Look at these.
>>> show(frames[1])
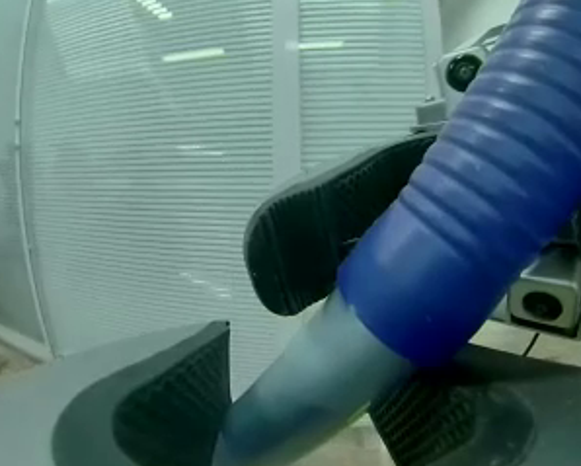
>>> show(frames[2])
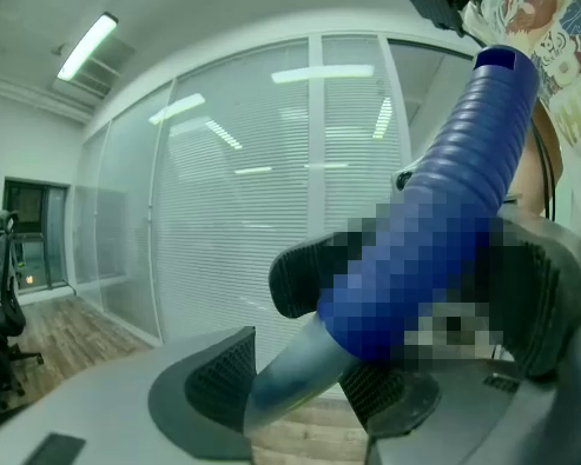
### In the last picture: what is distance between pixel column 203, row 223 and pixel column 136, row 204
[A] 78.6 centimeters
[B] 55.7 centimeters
[A]

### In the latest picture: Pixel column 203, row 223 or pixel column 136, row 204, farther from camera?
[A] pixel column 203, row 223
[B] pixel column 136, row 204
[B]

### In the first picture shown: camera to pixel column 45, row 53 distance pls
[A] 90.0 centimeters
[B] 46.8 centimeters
[A]

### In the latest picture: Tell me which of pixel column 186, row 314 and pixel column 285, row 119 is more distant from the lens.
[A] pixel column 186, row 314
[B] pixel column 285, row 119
[A]

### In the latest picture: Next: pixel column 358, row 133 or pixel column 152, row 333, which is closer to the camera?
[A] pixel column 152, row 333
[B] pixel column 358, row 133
[B]

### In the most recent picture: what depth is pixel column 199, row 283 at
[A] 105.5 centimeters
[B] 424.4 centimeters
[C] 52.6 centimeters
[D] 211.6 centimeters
[A]

